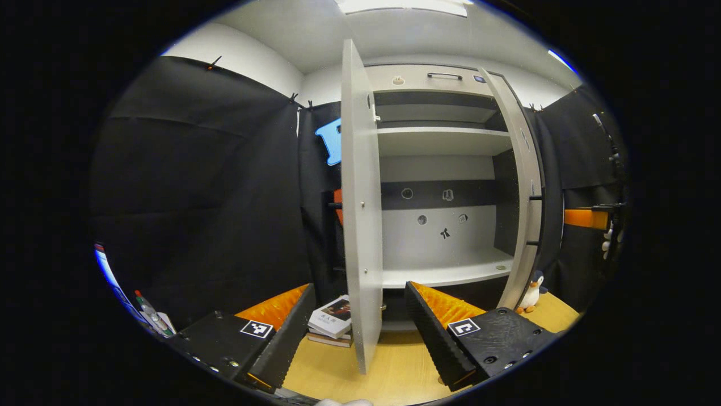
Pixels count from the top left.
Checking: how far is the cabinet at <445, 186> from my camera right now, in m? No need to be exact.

0.64 m

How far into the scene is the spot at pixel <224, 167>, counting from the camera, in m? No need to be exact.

0.59 m

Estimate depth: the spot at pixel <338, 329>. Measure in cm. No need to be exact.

49 cm

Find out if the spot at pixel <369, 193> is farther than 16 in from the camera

Nope

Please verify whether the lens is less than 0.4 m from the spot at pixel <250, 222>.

Nope

